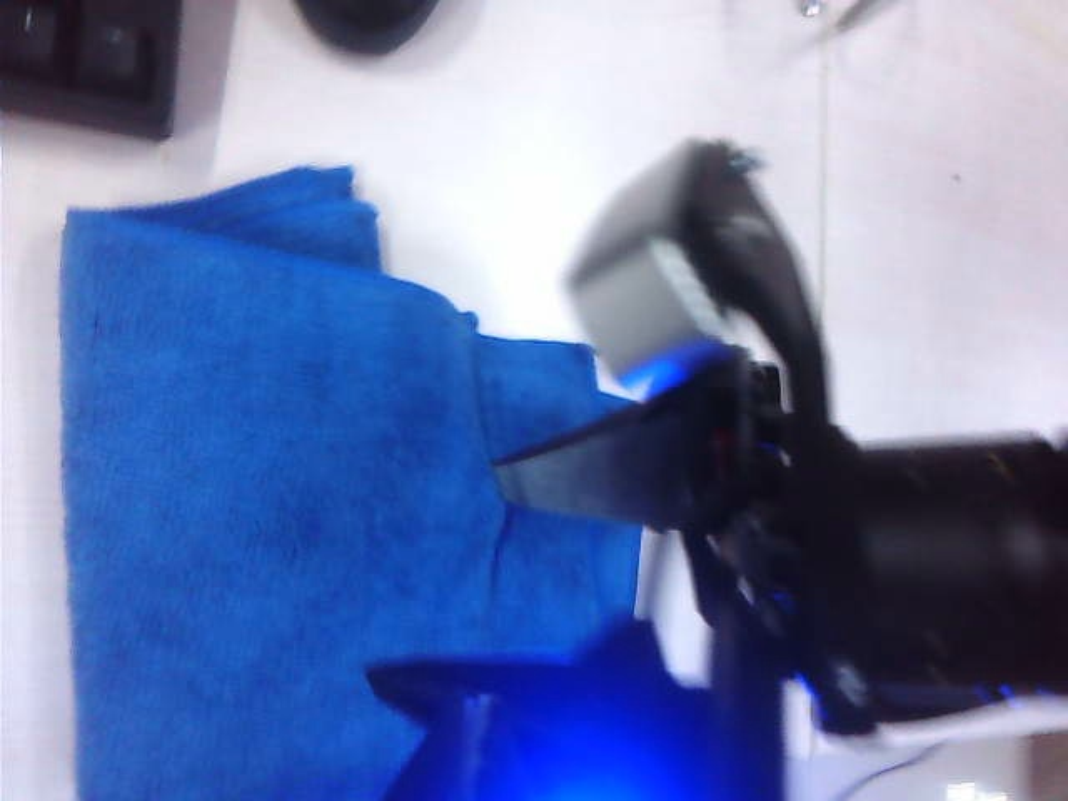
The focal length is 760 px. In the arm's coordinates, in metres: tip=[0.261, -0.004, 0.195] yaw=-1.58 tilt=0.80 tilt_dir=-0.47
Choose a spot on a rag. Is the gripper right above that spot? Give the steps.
Rag: pixel (269, 503)
Where the gripper would land: (309, 613)
Gap right in the picture ≈ -0.014 m
Gap up in the picture ≈ 0.032 m
Picture right, in the arm's axes = (cos(yaw), sin(yaw)) = (cos(-1.58), sin(-1.58)) = (-0.009, -1.000)
Picture up, in the arm's axes = (-sin(yaw), cos(yaw)) = (1.000, -0.009)
Move = gap right × picture right + gap up × picture up = -0.014 × (-0.009, -1.000) + 0.032 × (1.000, -0.009) = (0.032, 0.014) m
New position = tip + move = (0.261, -0.004) + (0.032, 0.014) = (0.293, 0.010) m
Distance to move = √(0.032² + 0.014²) = 0.035 m
Lined up (within 0.02 m)? 0.035 ≥ 0.02, so no
